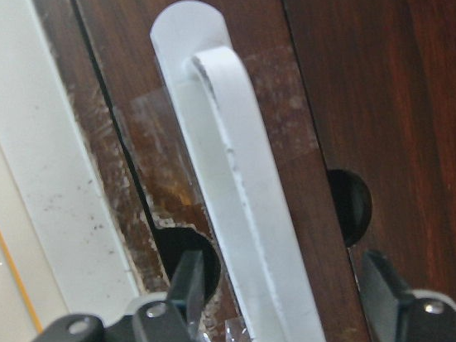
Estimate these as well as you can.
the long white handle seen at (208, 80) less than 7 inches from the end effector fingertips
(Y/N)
Y

